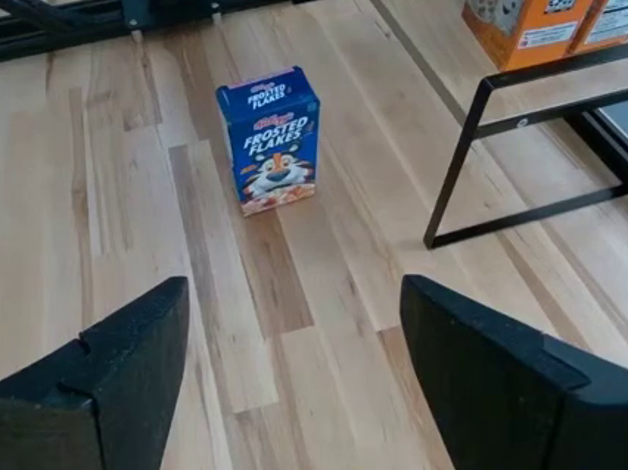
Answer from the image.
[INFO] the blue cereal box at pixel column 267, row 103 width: 3 in
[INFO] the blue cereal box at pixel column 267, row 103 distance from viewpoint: 14 in
